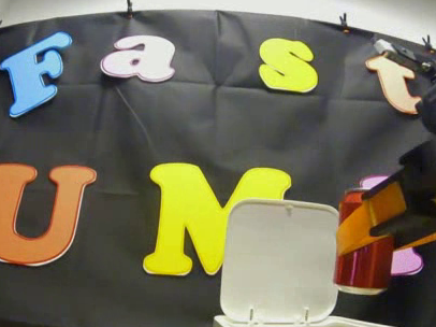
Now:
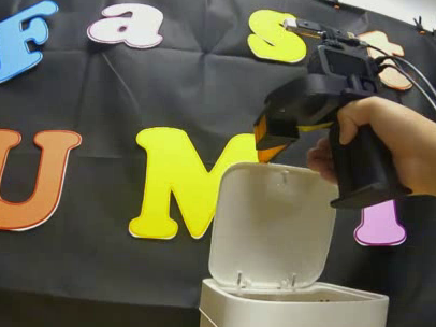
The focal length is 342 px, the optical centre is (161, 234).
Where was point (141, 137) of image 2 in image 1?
[155, 173]
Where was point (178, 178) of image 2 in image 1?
[192, 214]
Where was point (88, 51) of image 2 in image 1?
[102, 85]
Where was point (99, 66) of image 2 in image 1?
[113, 100]
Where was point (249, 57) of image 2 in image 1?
[261, 88]
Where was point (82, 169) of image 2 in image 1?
[97, 205]
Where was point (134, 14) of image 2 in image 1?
[146, 46]
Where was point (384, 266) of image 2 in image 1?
[400, 302]
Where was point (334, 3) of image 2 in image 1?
[343, 27]
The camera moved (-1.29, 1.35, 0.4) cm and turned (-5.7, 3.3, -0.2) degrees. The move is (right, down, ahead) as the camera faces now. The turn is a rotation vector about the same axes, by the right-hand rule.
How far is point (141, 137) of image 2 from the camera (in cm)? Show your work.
Same point in image 1: (155, 173)
Lens distortion: too large to triangulate
Depth by eye ≈ 79.6 cm
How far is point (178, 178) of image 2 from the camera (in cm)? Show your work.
Same point in image 1: (192, 214)
Lens distortion: too large to triangulate
Depth by eye ≈ 78.9 cm
